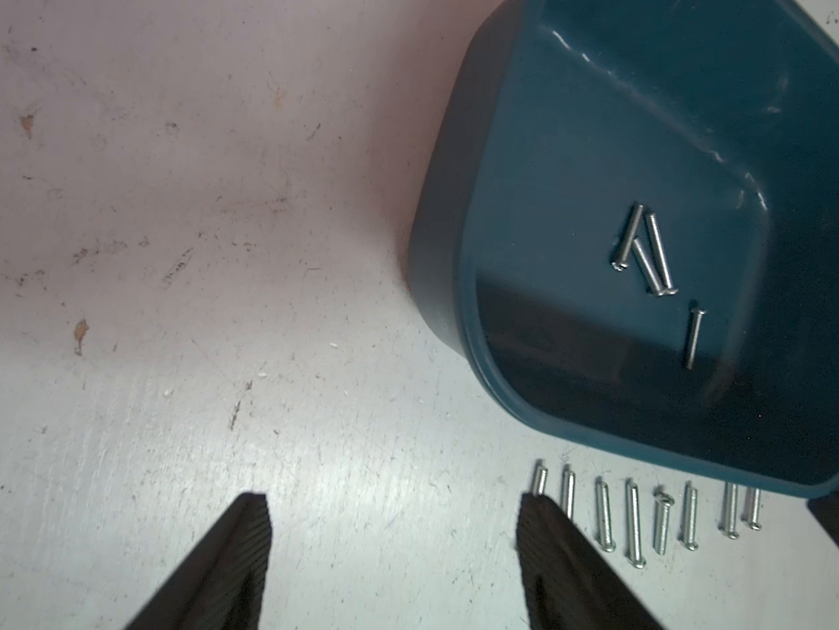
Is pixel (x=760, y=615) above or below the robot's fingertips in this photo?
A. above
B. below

B

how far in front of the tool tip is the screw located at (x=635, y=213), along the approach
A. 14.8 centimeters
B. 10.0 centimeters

A

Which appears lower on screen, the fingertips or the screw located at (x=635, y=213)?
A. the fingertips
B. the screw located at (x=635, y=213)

A

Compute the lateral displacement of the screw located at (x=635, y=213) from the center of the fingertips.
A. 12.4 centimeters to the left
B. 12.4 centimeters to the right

B

